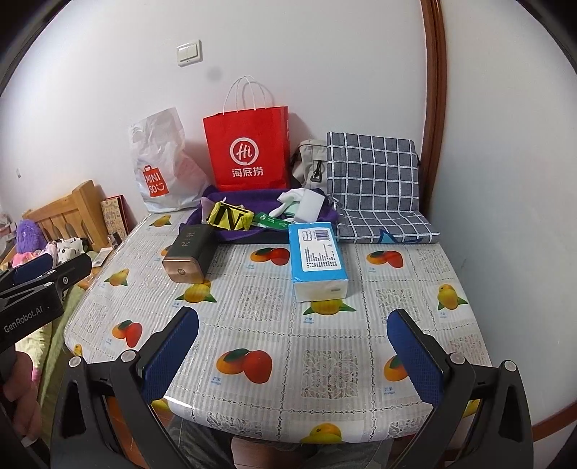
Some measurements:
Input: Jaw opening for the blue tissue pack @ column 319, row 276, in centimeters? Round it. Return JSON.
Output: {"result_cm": 9}
